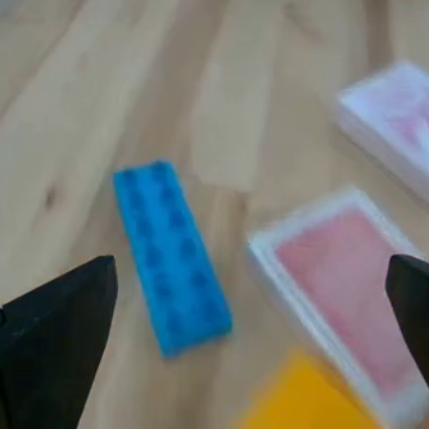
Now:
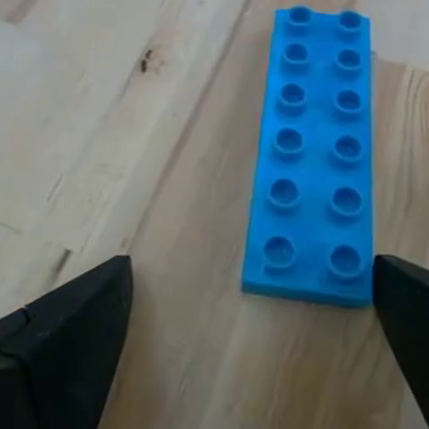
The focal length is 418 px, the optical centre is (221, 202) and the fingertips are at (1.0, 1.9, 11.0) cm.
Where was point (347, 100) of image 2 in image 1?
[175, 217]
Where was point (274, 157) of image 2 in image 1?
[147, 263]
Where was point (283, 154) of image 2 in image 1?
[151, 260]
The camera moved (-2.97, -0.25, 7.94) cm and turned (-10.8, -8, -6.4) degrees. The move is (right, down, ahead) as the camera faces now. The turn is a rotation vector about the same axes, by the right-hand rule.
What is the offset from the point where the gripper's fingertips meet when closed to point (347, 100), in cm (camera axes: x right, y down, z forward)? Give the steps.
In image 1: (175, 217)
Lens distortion: small
With the camera's turn undone = (175, 217) rotated by (10.8, 8, 6.4) degrees = (236, 136)
Parallax in x = 236 - 347 = -111 px
Pixels from centre = 236 - 221 = 15 px
Depth = (focal length * move right - pixels from centre * move ahead) / parallax = (418 * (-2.97) - 15 * 7.94) / (-111) = (-1241.46 - 119.1) / (-111) = -1360.56 / (-111) = 12.3 cm
Right of the camera = (x - centre x) * depth / focal length = (347 - 221) * 12.3 / 418 = 3.7 cm
Down from the camera = (y - centre y) * depth / focal length = (100 - 202) * 12.3 / 418 = -3.0 cm
Offset = (right, down, depth) - fingertips = (3.7, -3.0, 12.3) - (1.0, 1.9, 11.0) = (2.7, -4.9, 1.3) cm
Would closing now pinch that exact spot? no
